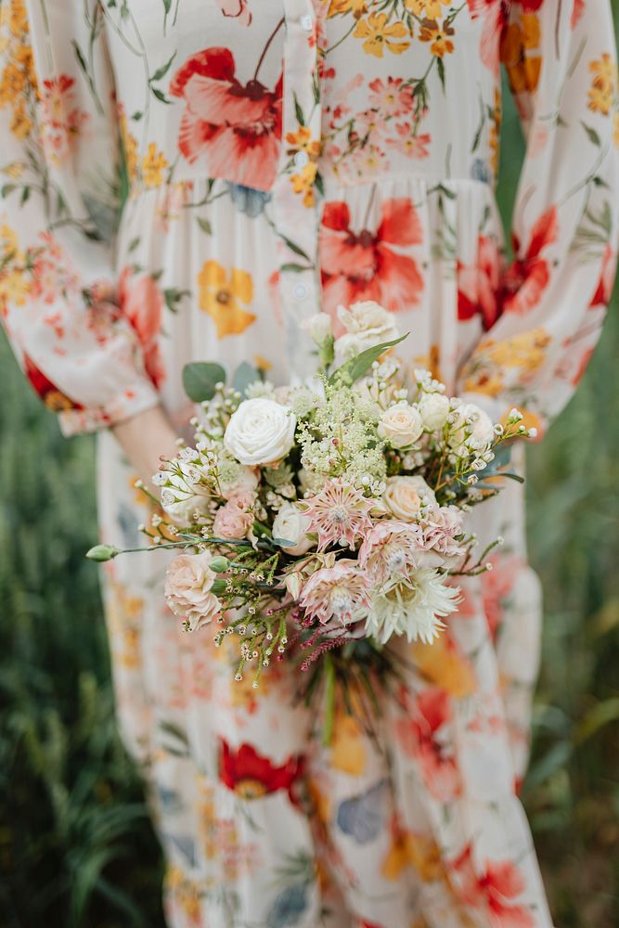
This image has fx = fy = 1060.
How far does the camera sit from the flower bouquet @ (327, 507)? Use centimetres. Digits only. 74
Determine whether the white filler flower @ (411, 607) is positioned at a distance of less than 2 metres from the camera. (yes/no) yes
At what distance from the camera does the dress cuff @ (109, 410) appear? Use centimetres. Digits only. 92
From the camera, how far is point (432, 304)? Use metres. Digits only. 0.93
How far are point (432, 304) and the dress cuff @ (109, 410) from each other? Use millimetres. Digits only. 296
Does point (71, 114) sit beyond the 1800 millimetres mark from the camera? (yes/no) no
